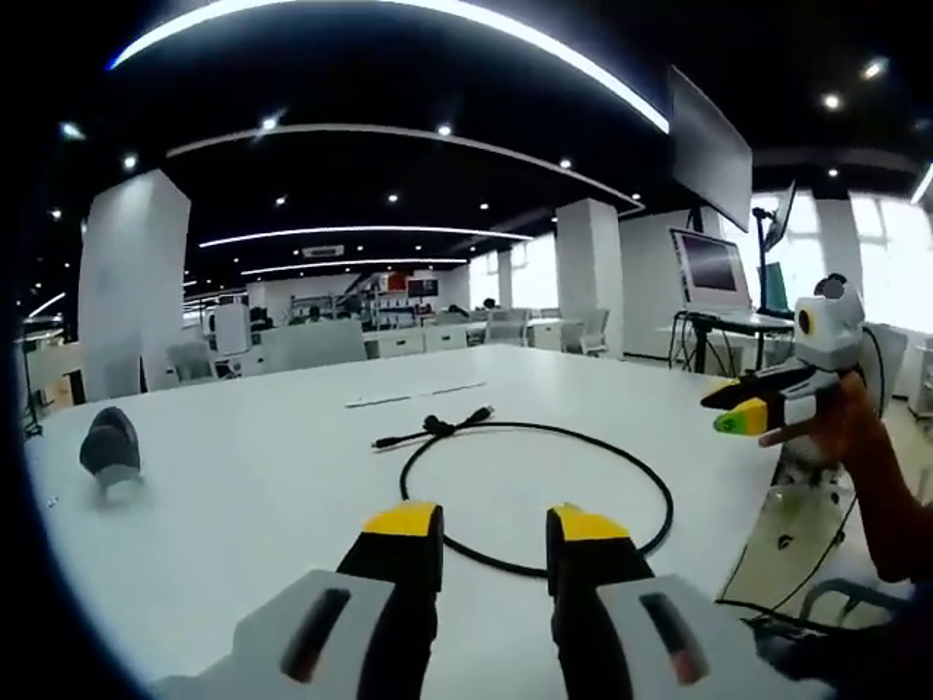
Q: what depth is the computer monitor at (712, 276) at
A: 693 mm.
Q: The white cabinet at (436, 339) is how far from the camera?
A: 2675 mm.
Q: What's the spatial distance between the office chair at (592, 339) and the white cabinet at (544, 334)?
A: 789 mm.
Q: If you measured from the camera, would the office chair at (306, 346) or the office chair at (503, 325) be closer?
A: The office chair at (306, 346).
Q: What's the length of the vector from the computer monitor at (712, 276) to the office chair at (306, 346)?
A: 1449 mm.
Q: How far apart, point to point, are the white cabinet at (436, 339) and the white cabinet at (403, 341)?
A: 305 mm.
